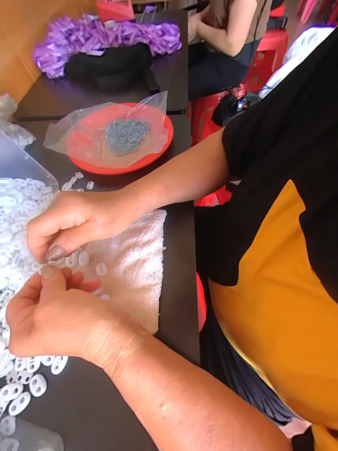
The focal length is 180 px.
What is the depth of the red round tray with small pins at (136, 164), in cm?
41.3
